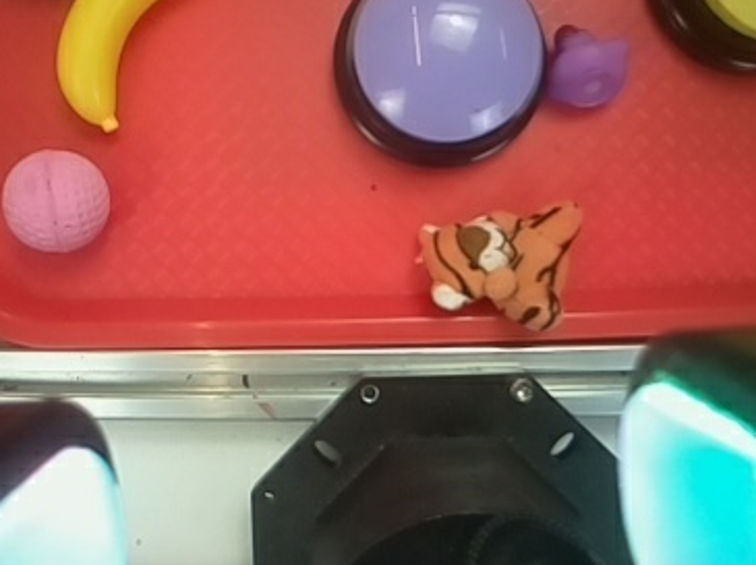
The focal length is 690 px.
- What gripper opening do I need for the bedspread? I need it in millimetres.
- I don't see any bedspread in this image.
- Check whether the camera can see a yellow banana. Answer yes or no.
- Yes
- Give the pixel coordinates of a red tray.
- <274, 280>
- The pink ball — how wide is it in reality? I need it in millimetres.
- Roughly 39 millimetres
